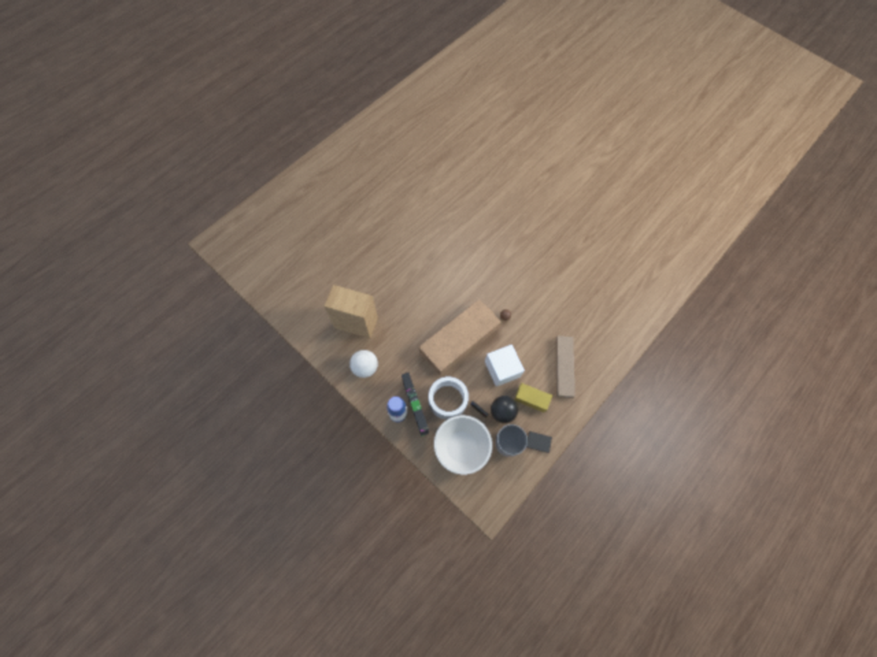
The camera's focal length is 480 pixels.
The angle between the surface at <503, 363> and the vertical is 90 deg.
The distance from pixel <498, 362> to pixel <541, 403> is 144mm.
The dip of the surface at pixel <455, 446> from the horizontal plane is 1 deg.
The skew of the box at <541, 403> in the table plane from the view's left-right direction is 23 deg.
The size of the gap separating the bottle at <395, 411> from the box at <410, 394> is 13mm.
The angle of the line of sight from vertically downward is 21 deg.
